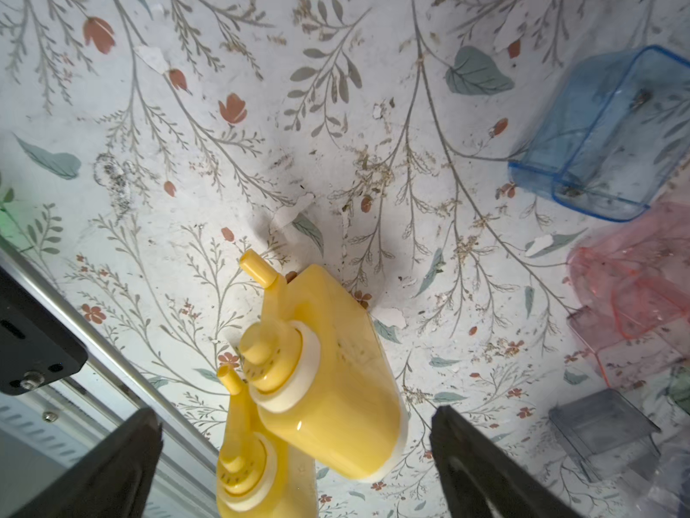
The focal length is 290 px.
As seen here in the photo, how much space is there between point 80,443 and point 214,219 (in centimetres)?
24.1

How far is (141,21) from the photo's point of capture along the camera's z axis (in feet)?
0.340

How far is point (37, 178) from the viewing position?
12.1 cm

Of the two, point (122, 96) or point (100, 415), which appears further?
point (100, 415)

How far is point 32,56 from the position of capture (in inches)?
3.93

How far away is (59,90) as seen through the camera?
0.352ft

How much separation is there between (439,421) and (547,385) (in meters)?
0.240

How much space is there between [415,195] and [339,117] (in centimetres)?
5.7

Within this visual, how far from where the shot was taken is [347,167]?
0.490 ft

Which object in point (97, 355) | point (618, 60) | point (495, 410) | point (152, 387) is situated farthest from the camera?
point (495, 410)

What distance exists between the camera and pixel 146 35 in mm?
106

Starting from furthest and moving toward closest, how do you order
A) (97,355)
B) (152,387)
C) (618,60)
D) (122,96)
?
(152,387), (97,355), (618,60), (122,96)

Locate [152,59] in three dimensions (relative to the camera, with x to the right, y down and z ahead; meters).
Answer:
(-0.080, -0.078, 0.110)

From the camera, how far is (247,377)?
0.369ft

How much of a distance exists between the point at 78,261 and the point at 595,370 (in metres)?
0.389

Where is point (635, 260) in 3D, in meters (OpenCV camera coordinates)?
(0.181, 0.001, 0.213)

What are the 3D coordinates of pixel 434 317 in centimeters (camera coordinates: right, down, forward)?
(6.0, 3.8, 21.4)

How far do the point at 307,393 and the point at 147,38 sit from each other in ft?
0.481

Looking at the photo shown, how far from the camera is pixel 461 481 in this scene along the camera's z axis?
0.086m

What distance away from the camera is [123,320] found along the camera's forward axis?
0.170 metres

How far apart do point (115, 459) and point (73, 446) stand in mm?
258

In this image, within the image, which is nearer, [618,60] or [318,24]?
[318,24]
